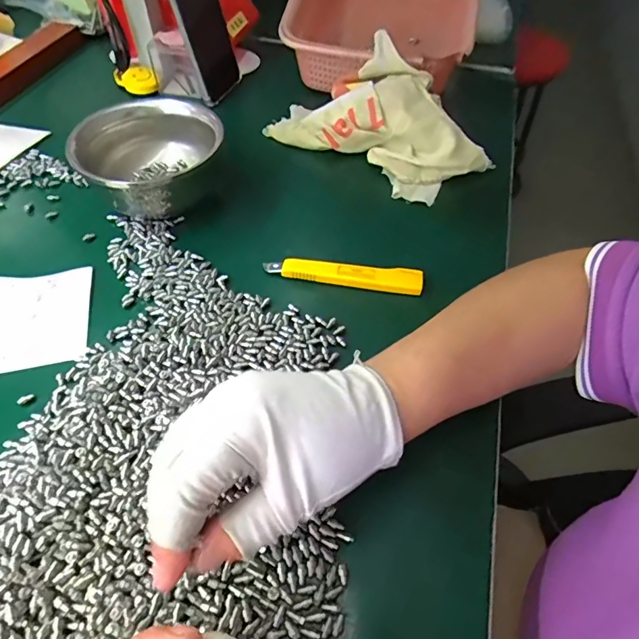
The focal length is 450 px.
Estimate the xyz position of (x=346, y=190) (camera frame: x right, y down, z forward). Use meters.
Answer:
(0.030, -0.142, 0.497)

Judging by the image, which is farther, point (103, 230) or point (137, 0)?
point (137, 0)

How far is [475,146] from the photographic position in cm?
43.4

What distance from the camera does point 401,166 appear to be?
44.6 centimetres

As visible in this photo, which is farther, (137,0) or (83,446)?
(137,0)

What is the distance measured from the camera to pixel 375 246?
54.8cm

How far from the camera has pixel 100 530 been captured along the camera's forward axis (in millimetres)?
251

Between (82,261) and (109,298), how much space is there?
54mm

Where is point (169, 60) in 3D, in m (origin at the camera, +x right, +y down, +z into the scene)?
(-0.191, -0.329, 0.574)

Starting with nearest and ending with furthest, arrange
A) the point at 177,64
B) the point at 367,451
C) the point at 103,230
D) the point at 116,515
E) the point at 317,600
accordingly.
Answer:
the point at 367,451 → the point at 317,600 → the point at 116,515 → the point at 103,230 → the point at 177,64

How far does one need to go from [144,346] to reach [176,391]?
48mm

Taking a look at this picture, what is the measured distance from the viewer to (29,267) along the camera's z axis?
380mm

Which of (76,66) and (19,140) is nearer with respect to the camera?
(19,140)

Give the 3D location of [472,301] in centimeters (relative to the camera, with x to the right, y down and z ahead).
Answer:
(10.5, -1.2, 31.1)

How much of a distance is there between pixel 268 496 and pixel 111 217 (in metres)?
0.323

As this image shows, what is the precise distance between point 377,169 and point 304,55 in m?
0.177

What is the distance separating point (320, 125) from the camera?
46.3cm

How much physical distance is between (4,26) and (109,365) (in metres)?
0.558

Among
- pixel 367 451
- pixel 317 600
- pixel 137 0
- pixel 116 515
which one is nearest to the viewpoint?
pixel 367 451

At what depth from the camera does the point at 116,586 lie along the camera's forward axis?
0.232 meters

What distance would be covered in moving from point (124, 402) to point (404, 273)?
22.7 centimetres

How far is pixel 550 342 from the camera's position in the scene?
0.307m

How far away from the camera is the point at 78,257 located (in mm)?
385
